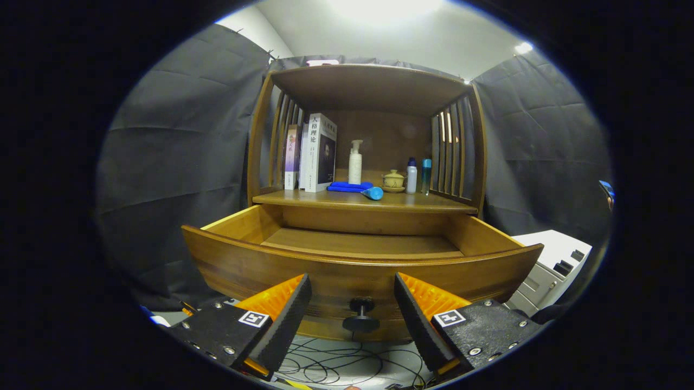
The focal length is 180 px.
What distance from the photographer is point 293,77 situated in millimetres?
340

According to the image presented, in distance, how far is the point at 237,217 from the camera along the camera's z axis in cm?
28.3

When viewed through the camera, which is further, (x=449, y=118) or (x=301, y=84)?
(x=449, y=118)

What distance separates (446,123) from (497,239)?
0.458 metres

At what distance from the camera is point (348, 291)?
15.2 centimetres

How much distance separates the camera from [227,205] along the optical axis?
0.817 m

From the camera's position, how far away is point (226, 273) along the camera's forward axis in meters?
0.165

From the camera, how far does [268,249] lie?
0.154 metres

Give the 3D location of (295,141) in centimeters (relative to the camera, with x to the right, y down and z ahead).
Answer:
(-17.8, -21.6, 50.4)

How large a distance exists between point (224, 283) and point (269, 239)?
237 mm

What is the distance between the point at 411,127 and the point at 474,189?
1.402ft

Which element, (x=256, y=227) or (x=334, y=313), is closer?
(x=334, y=313)

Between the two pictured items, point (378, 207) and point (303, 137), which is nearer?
point (378, 207)

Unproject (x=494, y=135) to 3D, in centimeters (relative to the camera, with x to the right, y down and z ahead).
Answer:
(101.4, -54.8, 86.4)

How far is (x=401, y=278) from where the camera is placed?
0.136 m

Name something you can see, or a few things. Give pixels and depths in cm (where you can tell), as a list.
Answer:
- folded blue cloth (349, 187): 54.8 cm
- countertop (423, 203)
- lidded teacup (393, 180): 56.0 cm
- wooden drawer (358, 271): 14.7 cm
- white pump bottle (355, 162): 57.6 cm

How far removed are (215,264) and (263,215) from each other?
22.5 centimetres

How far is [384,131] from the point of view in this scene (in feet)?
2.128
